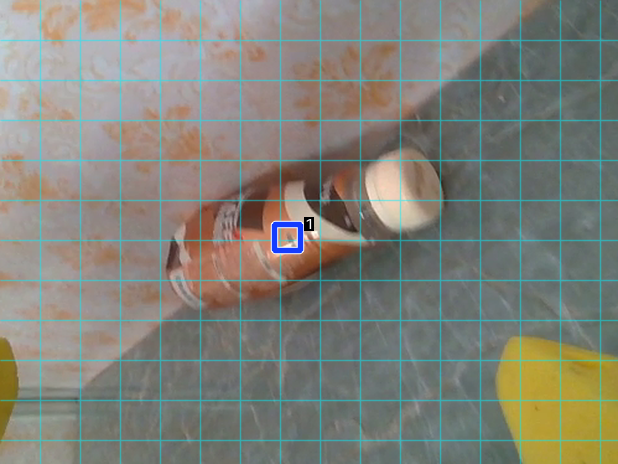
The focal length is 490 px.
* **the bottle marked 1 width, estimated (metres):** 0.045
